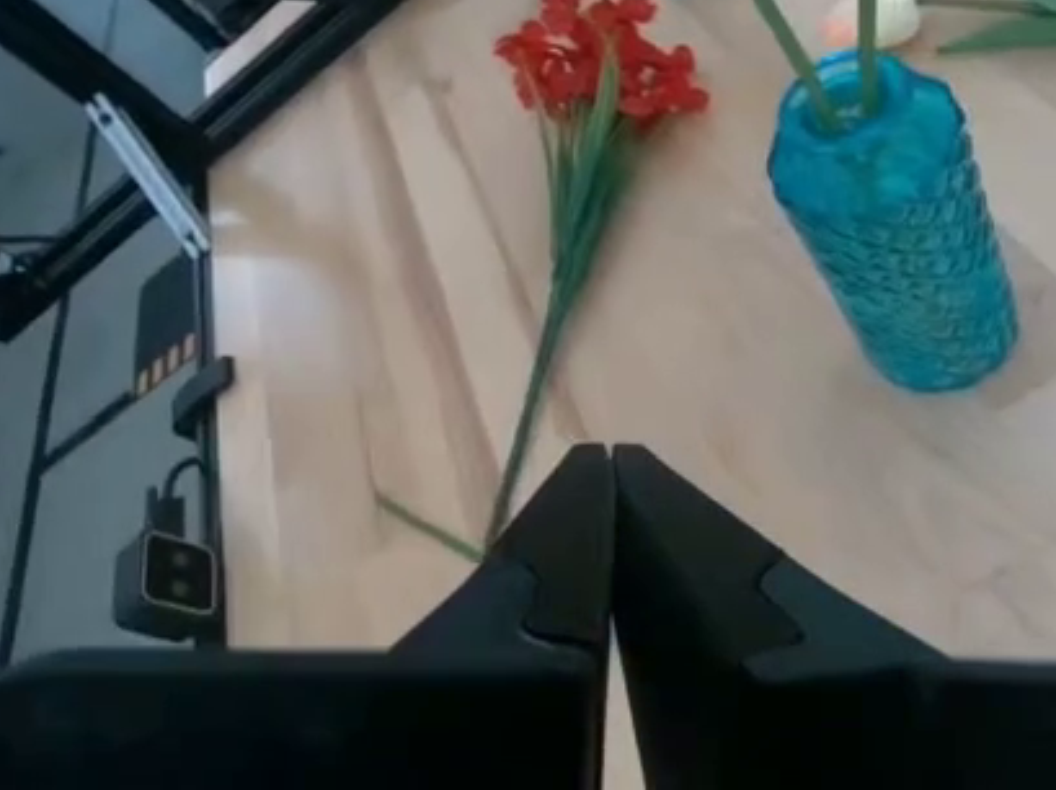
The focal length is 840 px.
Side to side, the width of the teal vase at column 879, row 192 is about 50 mm.
